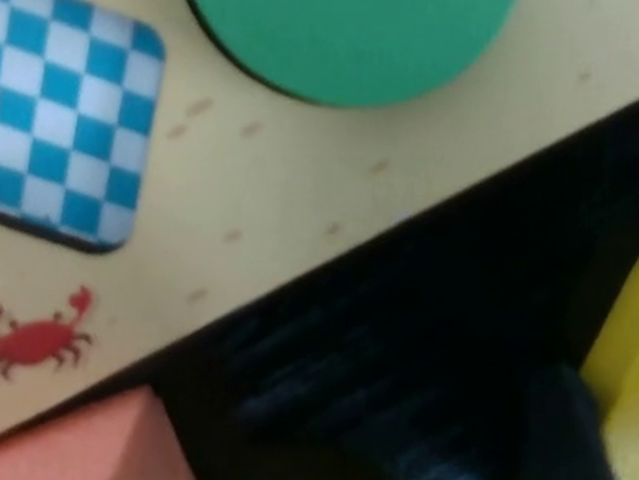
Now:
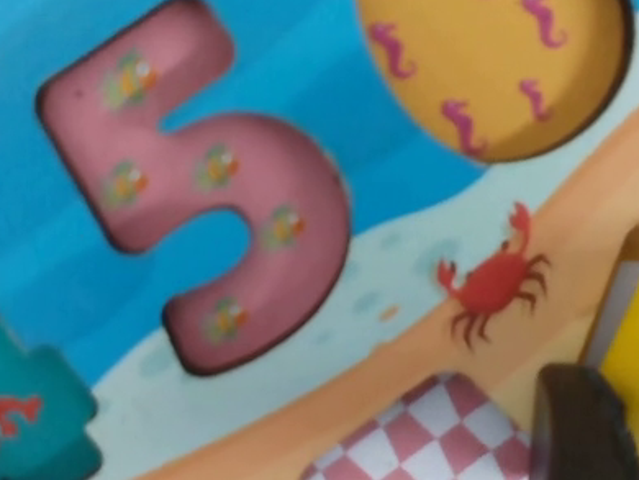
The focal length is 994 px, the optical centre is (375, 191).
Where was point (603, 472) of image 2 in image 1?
on the gripper
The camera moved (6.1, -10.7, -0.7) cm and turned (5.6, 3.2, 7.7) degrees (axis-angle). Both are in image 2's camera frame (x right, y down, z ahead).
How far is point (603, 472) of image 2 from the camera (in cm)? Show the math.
In image 1: it moves with the camera, so can't triangulate
Depth ≈ 8.8 cm
